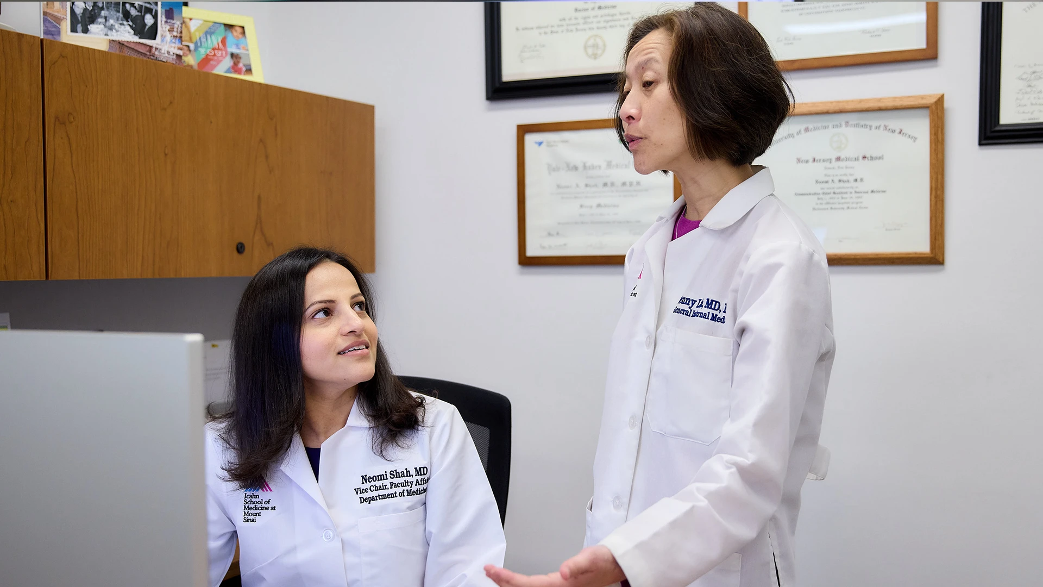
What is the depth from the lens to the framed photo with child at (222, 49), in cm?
211.5
